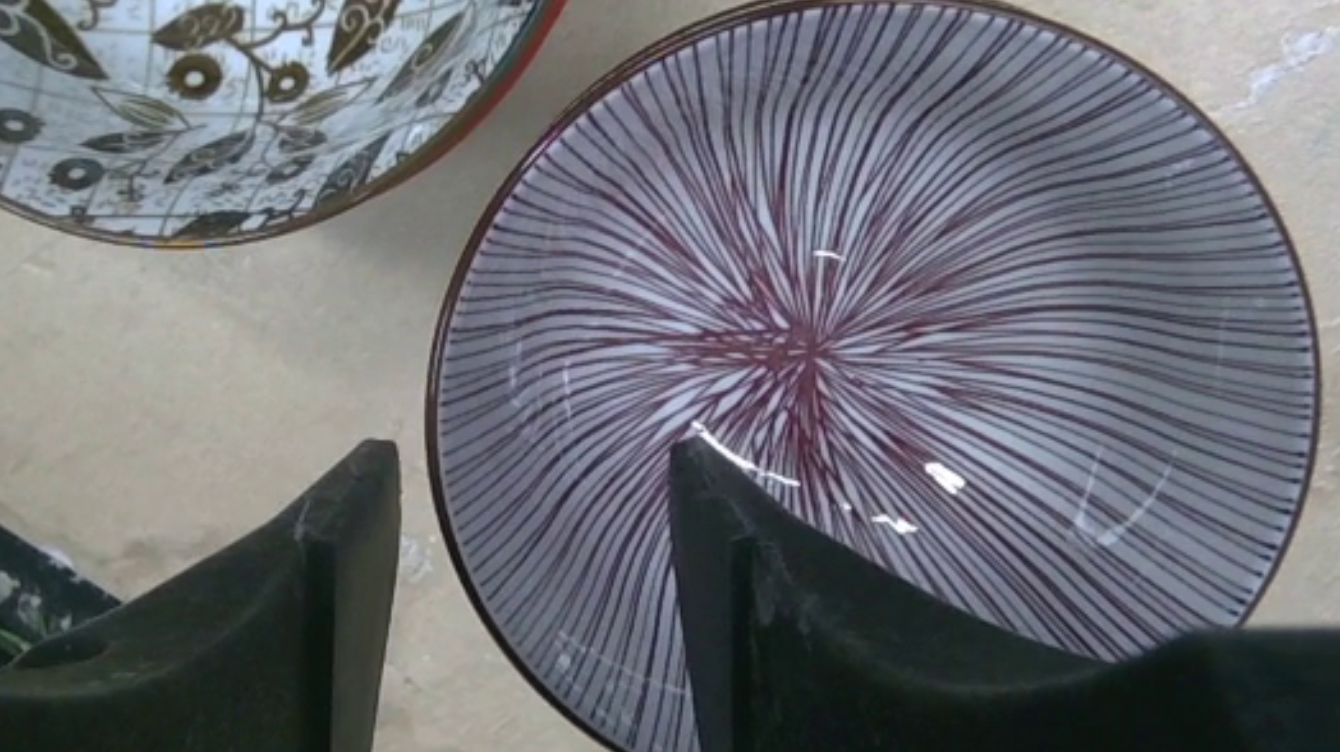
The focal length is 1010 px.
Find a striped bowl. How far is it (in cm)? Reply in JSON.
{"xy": [906, 246], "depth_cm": 16.4}
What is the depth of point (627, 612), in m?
0.161
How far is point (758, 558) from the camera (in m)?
0.096
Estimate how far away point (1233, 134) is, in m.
0.182
